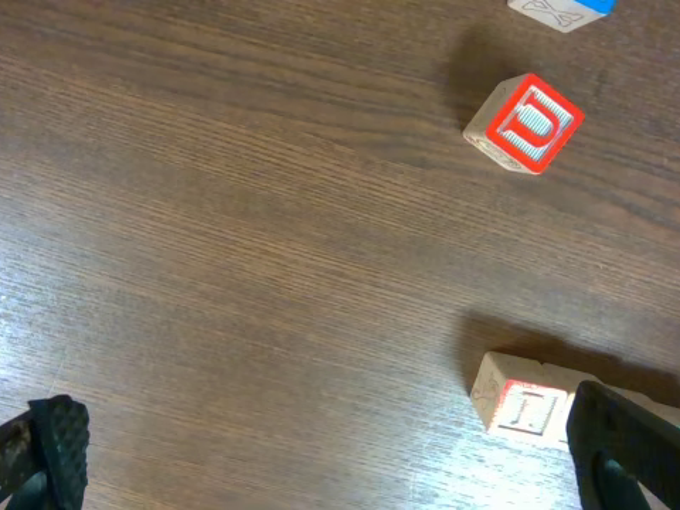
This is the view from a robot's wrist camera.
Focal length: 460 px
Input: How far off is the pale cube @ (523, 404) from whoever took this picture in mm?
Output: 217 millimetres.
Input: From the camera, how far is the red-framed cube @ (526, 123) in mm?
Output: 190 millimetres.
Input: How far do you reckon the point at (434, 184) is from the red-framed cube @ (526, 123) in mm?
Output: 50 millimetres.
